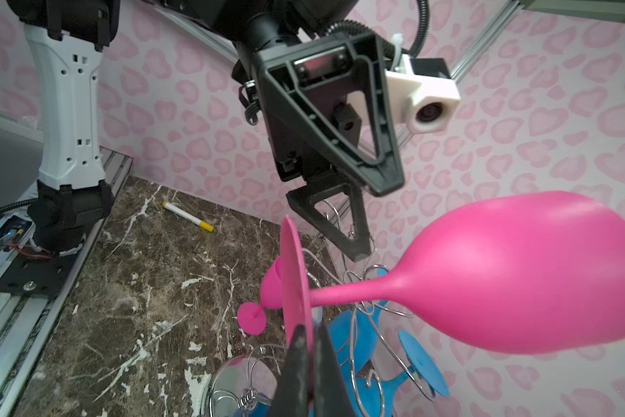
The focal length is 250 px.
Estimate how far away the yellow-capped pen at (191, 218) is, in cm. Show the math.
Actual size ≈ 14.0 cm
Opposite edges: (163, 203), (212, 229)
Size in the image = √((212 - 163)² + (229 - 203)²) = 55 px
Distance = focal length × actual size / size in the image = 250 × 14.0 / 55 = 63.6 cm
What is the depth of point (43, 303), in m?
0.379
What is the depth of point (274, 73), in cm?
11.9
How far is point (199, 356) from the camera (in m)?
0.452
